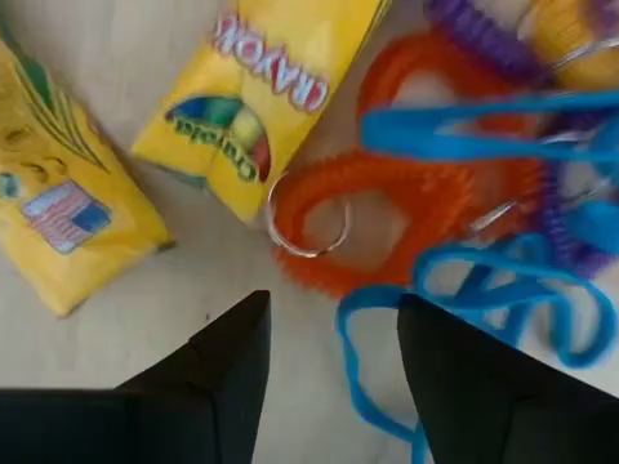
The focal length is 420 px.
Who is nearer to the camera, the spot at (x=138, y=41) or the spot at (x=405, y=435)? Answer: the spot at (x=138, y=41)
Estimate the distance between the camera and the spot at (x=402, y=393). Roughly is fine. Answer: 149 millimetres
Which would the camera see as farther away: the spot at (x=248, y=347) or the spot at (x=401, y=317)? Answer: the spot at (x=401, y=317)
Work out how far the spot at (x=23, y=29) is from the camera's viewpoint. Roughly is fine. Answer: 108 millimetres
